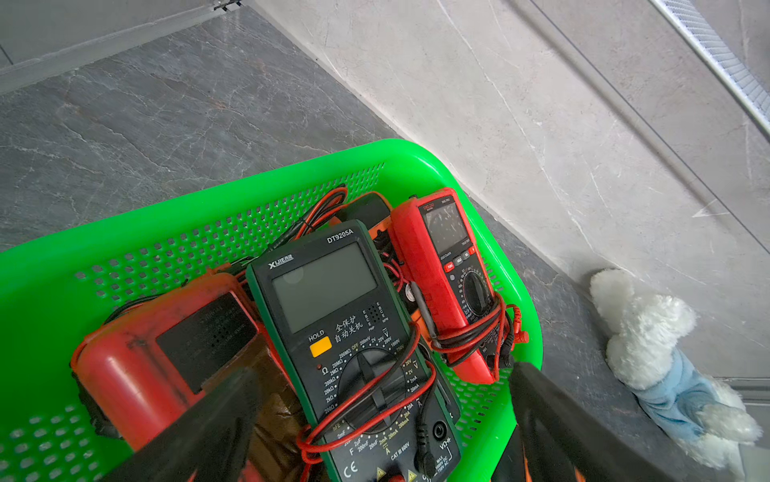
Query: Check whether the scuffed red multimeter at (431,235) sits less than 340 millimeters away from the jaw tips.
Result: yep
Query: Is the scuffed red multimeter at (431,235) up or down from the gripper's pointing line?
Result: down
